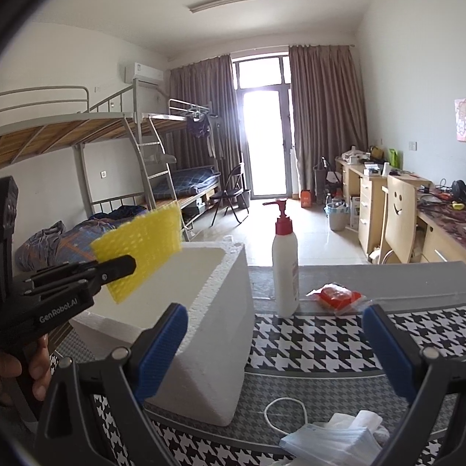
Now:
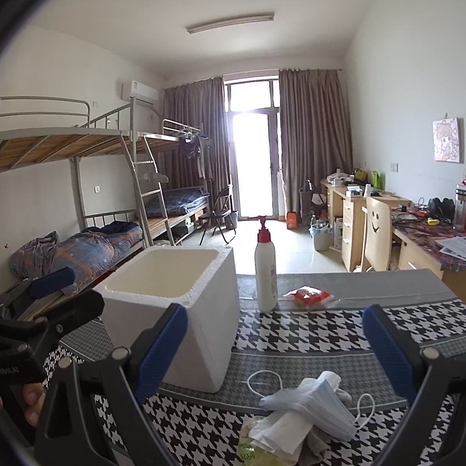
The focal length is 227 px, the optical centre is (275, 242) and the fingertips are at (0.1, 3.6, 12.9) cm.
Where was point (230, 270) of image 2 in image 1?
[242, 272]
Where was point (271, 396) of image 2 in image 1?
[294, 437]
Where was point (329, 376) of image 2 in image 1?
[367, 416]
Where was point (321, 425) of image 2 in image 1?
out of view
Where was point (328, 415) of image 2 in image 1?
out of view
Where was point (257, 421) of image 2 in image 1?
out of view
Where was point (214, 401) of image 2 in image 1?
[224, 436]
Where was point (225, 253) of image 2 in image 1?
[234, 254]
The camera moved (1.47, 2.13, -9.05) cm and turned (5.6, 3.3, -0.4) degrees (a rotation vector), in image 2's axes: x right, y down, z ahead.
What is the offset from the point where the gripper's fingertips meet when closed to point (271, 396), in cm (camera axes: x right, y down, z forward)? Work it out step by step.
Match in image 1: (294, 437)
Lens distortion: too large to triangulate
Depth by eye ≈ 24.0 cm
Right of the camera ≈ -0.5 cm
Down from the camera ≈ 19.6 cm
From the fingertips = (right, down, depth) − fingertips = (-0.5, 19.6, 24.0) − (0.1, 3.6, 12.9) = (-0.6, 16.0, 11.1) cm
Between the fingers? no
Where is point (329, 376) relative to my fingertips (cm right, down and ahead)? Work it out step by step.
Match in image 1: (367, 416)
Lens distortion: too large to triangulate
Depth by eye ≈ 22.9 cm
Right of the camera ≈ 6.4 cm
Down from the camera ≈ 15.8 cm
From the fingertips = (right, down, depth) − fingertips = (6.4, 15.8, 22.9) − (0.1, 3.6, 12.9) = (6.3, 12.2, 10.0) cm
Between the fingers? no
